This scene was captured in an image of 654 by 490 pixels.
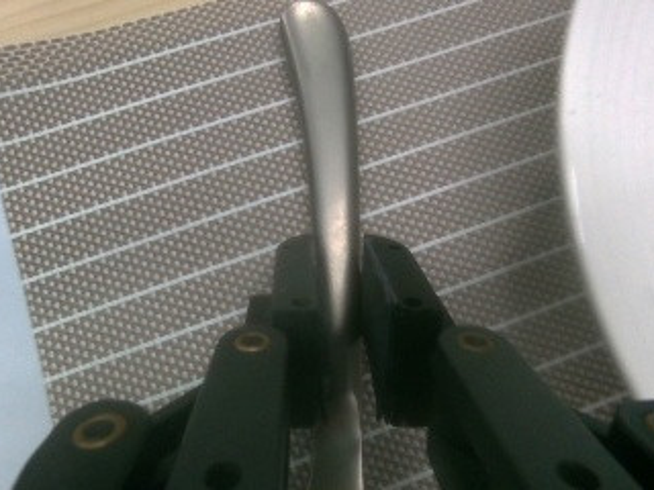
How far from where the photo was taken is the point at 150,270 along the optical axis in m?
0.110

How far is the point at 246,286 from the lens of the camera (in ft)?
0.364

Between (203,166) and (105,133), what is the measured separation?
0.093 ft

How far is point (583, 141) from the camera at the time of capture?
8.8 centimetres

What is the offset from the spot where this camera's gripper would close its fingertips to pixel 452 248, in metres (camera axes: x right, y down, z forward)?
(0.031, -0.007, 0.003)

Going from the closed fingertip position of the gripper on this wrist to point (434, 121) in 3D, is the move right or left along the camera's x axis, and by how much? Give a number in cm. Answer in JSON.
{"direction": "right", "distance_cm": 2.8}

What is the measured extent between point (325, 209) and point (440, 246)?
35 millimetres

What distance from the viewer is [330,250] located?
0.097 m

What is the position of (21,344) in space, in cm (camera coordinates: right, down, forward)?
(-7.5, 2.4, 10.3)

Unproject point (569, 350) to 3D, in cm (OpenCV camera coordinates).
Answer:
(6.0, 2.6, 11.4)

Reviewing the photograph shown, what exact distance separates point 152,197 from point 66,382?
50 mm

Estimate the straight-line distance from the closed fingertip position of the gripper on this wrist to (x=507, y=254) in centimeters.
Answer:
4.5

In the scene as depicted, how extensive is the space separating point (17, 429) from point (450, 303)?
0.357 ft

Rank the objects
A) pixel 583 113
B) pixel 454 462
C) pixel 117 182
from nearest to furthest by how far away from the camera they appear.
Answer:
pixel 454 462 < pixel 583 113 < pixel 117 182

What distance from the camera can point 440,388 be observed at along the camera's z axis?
0.226 ft

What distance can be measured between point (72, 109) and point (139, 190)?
3.1 centimetres

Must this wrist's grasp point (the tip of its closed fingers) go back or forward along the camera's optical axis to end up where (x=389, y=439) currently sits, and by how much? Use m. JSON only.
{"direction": "back", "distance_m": 0.022}

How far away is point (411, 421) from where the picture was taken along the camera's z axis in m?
0.077

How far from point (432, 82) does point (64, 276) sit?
0.364 feet

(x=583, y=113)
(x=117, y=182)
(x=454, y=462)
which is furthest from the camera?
(x=117, y=182)

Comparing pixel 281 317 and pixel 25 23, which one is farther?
pixel 25 23

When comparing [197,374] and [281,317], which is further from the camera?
[197,374]

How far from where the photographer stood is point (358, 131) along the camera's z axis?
0.369 feet

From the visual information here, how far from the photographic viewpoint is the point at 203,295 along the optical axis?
110 mm

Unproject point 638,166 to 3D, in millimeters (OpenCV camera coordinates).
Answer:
(61, -16, 92)

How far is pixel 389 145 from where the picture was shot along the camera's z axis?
0.121 meters

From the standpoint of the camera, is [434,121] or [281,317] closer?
[281,317]
